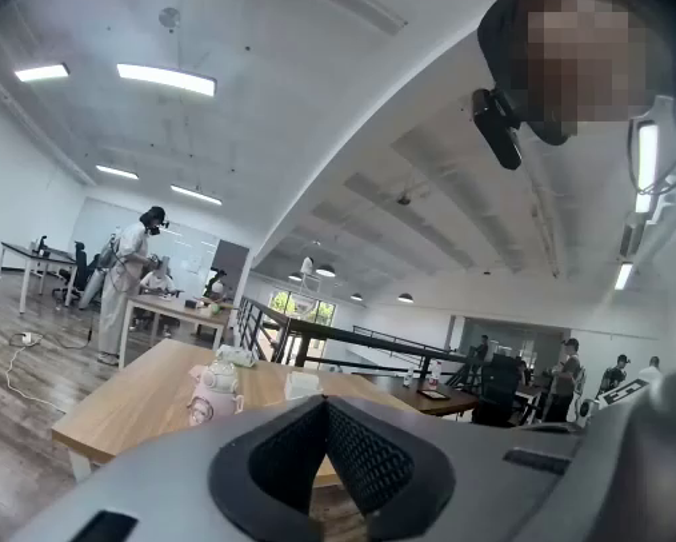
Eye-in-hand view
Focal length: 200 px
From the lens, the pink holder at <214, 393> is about 307 mm away.
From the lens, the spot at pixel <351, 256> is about 6451 mm away.
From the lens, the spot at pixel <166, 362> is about 542 mm away.
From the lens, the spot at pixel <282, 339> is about 1210 mm away.
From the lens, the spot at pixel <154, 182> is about 3818 mm away.
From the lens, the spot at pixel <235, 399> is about 332 mm away.
